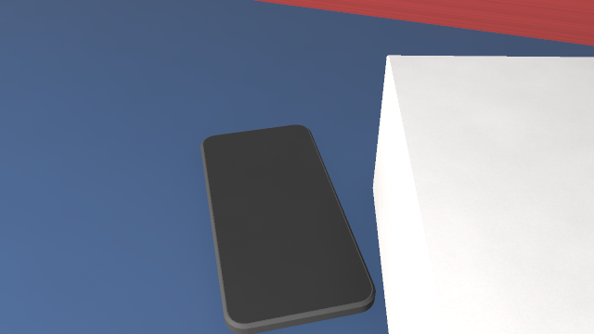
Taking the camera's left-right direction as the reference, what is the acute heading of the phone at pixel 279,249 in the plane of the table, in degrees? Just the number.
78
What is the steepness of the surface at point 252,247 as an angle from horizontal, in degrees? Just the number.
0
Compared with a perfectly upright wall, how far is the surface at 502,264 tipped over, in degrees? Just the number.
90
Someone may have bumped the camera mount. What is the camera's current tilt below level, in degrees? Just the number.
39
